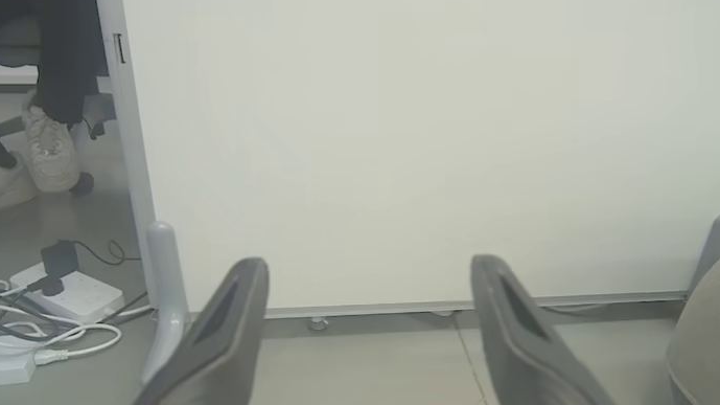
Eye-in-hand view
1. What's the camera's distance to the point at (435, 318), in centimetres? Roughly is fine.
98 cm
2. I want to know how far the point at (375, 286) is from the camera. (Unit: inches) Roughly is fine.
34 in
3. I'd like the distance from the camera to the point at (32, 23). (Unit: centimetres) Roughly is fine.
132 cm
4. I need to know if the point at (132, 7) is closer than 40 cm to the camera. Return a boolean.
false
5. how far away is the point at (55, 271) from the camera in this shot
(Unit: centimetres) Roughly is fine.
102 cm
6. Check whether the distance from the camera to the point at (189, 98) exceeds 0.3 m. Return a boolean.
true
